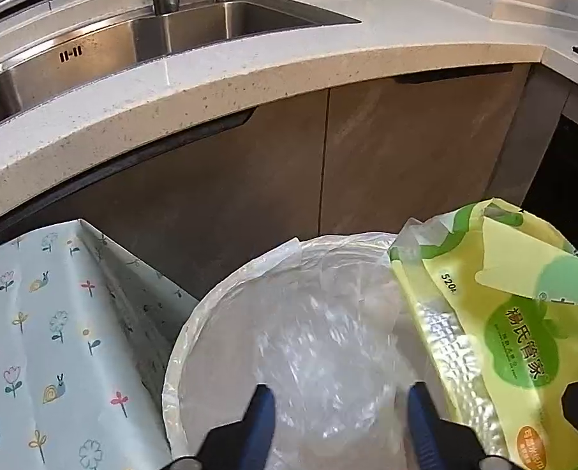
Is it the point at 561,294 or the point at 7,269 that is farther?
the point at 7,269

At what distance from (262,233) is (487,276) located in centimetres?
40.5

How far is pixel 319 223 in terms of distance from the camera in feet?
1.941

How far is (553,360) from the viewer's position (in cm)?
13.2

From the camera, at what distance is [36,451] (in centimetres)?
16.8

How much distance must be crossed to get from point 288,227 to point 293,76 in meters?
0.232

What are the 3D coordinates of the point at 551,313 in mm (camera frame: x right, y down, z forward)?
(109, 30, 135)

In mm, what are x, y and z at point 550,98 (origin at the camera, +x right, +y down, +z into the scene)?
(511, -298, 633)

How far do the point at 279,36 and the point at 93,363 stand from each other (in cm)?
40.2

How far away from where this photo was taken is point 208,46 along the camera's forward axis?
1.364 feet

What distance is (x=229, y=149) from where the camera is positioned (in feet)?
1.366

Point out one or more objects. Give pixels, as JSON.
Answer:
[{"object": "clear plastic bag", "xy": [332, 380]}]

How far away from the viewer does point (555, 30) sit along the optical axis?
76.6 cm

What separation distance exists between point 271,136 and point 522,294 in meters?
0.353

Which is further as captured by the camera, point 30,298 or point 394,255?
point 30,298

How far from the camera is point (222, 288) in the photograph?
0.879 ft

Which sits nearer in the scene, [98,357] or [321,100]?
[98,357]

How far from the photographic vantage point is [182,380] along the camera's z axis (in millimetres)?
223
